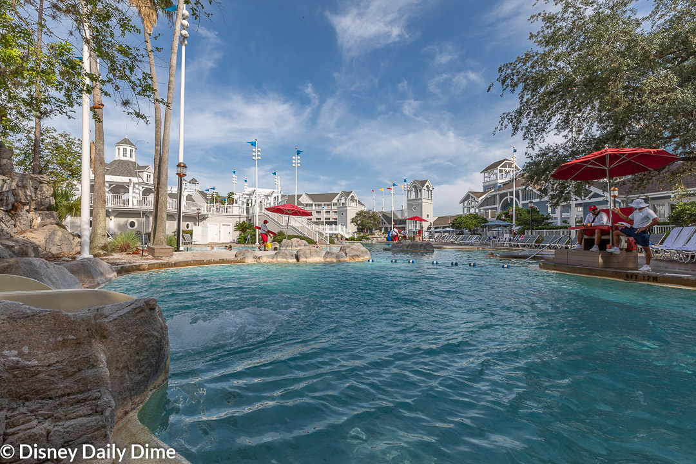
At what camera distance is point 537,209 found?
34750mm

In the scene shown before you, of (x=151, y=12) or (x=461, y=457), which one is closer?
(x=461, y=457)

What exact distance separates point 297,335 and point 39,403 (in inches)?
128

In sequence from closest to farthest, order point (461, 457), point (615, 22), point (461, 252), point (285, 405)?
point (461, 457)
point (285, 405)
point (615, 22)
point (461, 252)

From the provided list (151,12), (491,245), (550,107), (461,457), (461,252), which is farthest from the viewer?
(491,245)

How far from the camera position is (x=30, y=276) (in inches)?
188

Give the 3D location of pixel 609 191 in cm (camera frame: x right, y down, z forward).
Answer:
(793, -122, 927)

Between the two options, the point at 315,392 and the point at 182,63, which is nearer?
the point at 315,392

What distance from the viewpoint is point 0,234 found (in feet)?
34.3

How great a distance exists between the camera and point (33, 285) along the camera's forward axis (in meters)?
2.66

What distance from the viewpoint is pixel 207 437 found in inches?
86.4

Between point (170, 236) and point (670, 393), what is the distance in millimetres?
21871

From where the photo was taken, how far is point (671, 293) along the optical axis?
6816mm

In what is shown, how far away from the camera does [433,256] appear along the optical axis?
65.1 ft

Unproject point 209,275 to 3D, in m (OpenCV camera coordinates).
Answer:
(-4.81, 1.51, 10.65)

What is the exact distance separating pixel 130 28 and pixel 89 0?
25.5 inches

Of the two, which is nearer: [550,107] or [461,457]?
[461,457]

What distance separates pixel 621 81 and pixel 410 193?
48072mm

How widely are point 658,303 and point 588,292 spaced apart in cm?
126

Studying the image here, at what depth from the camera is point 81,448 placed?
63.2 inches

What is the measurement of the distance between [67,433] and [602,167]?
13.2 metres

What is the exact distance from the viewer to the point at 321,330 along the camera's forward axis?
485 centimetres

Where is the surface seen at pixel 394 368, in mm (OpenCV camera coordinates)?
(522, 1543, 3465)
